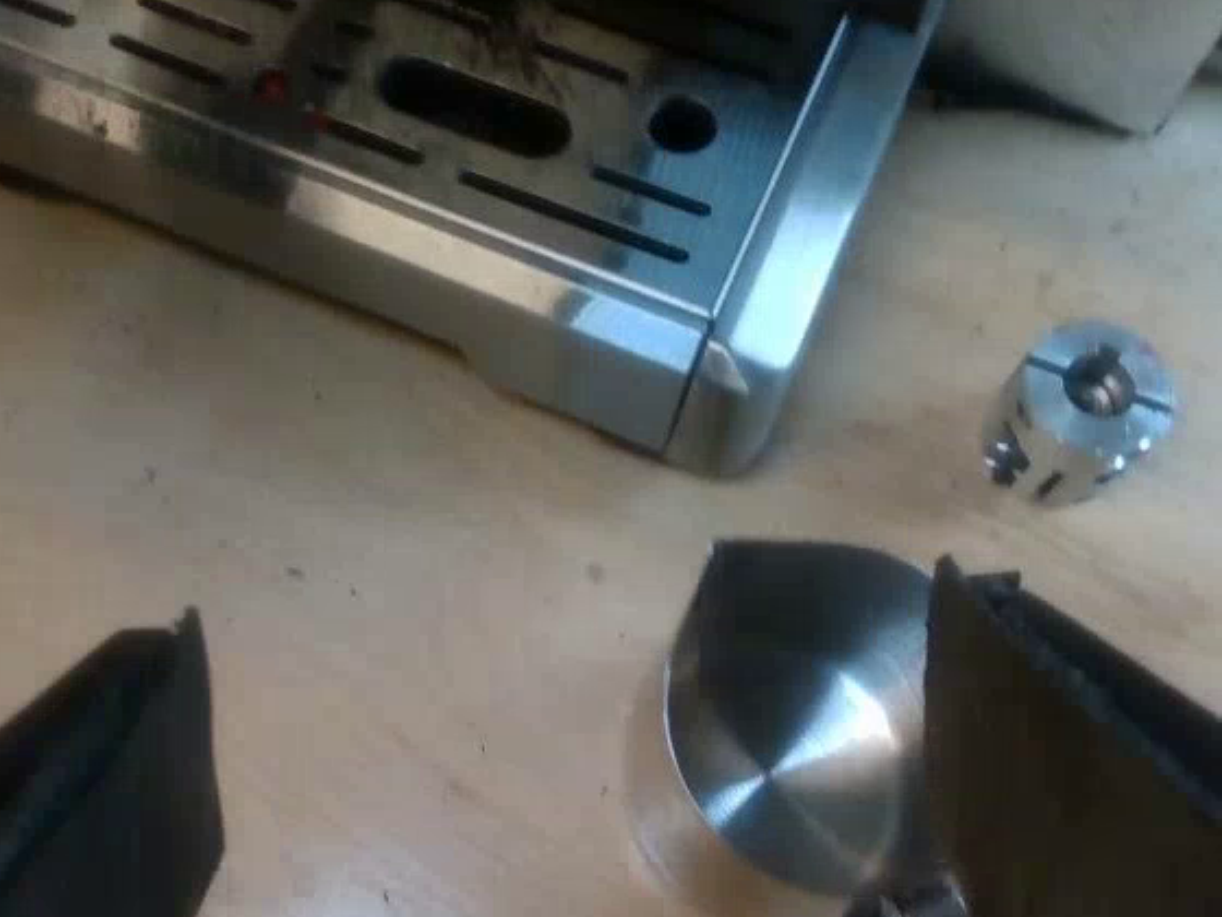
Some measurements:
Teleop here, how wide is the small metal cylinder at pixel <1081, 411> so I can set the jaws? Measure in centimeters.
5.3 cm
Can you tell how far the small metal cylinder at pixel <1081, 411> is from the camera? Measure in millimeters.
363 mm
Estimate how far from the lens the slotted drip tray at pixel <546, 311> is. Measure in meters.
0.356 m
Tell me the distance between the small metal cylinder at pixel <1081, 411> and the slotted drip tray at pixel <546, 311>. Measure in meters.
0.147 m
